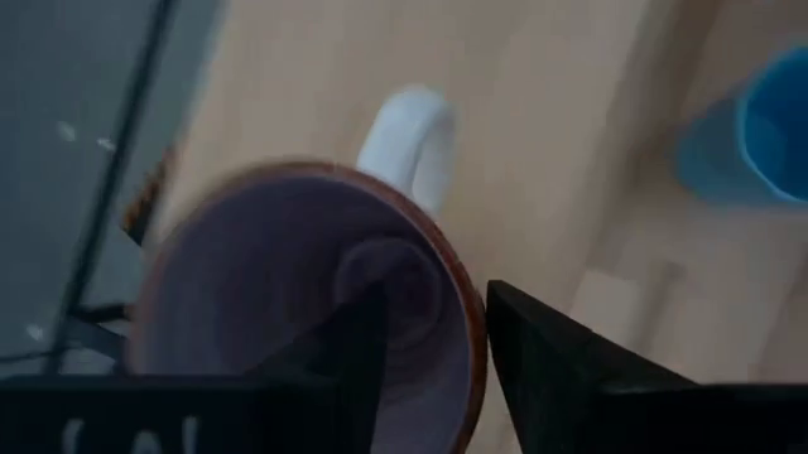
(1) Would pushing the blue mug at pixel <741, 149> toward the ribbed lilac mug at pixel <248, 284> send it rightward in this image?
Solution: No
(2) Sorting items by how far they are from the camera, closest first, does the ribbed lilac mug at pixel <248, 284> come after the blue mug at pixel <741, 149>?
Solution: No
(3) Which is horizontally closer to the image's left edge, the blue mug at pixel <741, 149> or the ribbed lilac mug at pixel <248, 284>?
Solution: The ribbed lilac mug
